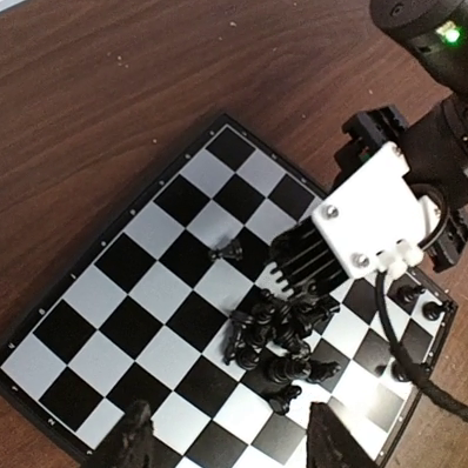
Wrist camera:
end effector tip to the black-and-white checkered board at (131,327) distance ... 0.17 m
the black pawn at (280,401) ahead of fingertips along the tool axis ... 0.11 m
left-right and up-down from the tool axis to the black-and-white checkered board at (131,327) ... left by 0.07 m, down by 0.08 m
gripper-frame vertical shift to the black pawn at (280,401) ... down by 0.13 m
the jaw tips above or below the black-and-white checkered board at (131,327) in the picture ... below
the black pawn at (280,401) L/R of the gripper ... right
